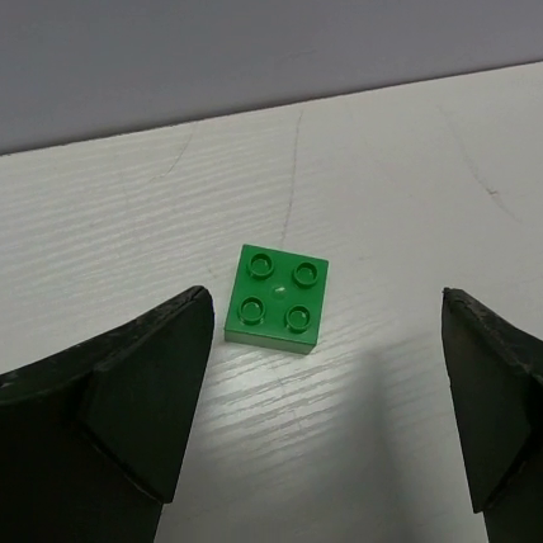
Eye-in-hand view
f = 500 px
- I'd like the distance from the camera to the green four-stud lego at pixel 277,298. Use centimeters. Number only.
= 17.3
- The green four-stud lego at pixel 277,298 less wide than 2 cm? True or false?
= false
